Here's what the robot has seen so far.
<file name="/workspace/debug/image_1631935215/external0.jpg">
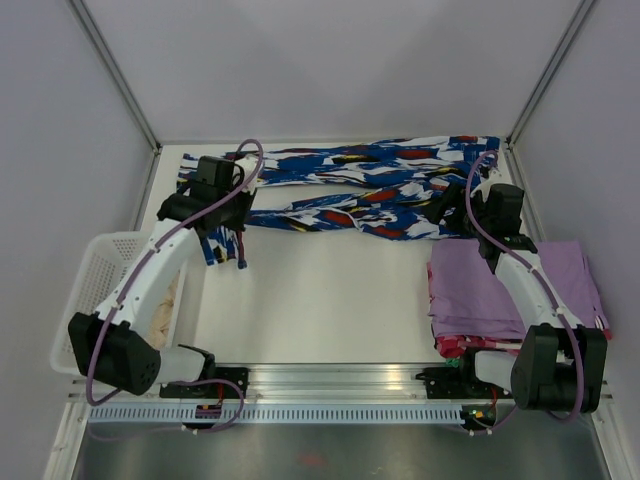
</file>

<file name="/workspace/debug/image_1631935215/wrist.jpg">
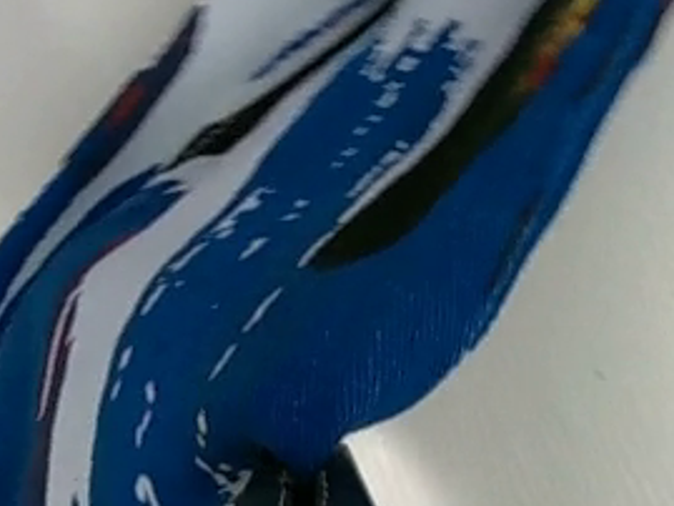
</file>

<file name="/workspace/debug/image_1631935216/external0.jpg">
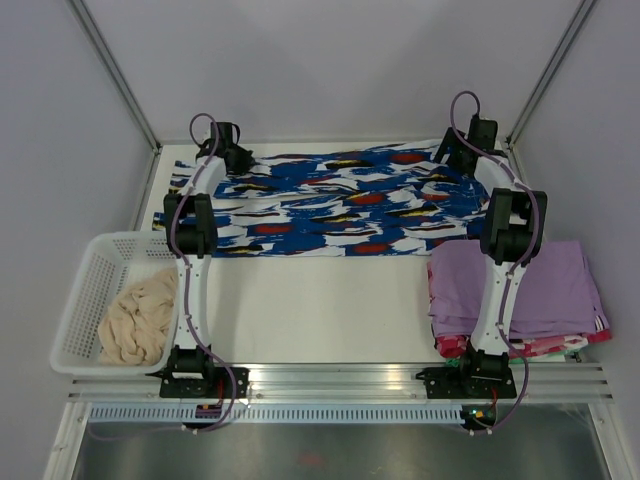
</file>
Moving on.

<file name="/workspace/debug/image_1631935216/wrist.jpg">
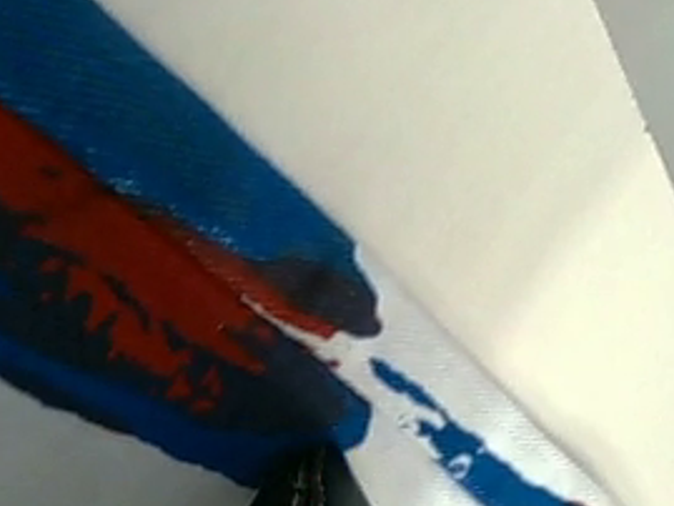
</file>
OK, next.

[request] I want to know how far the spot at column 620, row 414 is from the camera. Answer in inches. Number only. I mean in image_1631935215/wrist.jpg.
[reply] 13.0
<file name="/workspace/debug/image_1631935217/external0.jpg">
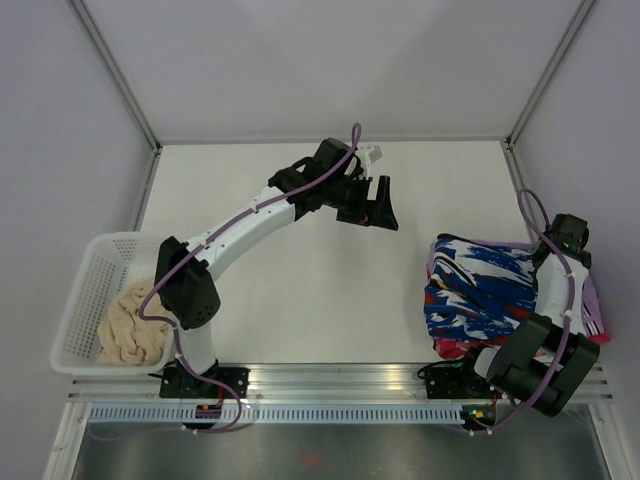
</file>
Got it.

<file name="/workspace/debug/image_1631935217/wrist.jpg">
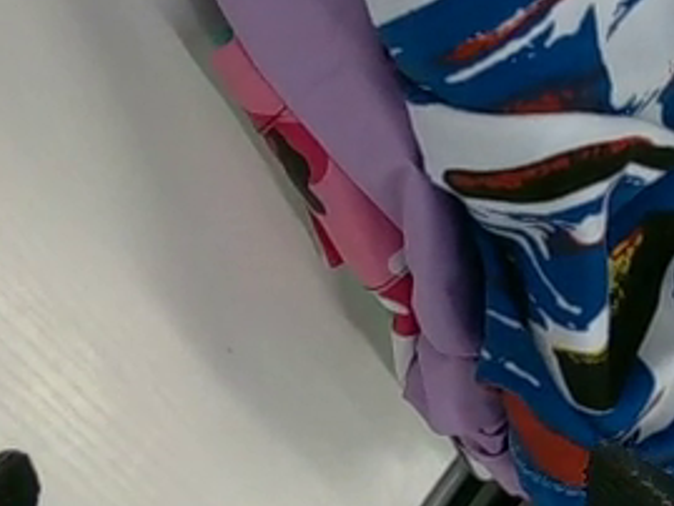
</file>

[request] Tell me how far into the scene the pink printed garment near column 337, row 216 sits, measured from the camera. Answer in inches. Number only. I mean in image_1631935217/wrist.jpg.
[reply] 14.2
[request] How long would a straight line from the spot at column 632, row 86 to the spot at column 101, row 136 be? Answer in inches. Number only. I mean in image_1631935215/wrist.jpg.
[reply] 6.9
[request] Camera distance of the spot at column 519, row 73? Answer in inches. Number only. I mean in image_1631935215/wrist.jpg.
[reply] 12.2
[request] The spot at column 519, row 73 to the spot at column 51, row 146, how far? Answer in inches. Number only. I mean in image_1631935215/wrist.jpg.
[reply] 6.3
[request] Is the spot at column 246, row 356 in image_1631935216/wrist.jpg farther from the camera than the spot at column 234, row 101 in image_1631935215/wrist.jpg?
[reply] no
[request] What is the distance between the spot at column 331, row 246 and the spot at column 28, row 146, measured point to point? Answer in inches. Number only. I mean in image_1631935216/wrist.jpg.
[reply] 1.8
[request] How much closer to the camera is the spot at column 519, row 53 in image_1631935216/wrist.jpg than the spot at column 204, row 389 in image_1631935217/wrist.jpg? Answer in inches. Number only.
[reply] 9.5
